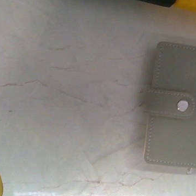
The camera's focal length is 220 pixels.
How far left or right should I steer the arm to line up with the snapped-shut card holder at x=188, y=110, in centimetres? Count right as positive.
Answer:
7.0
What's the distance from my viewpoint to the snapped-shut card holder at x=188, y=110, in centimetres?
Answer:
17.9
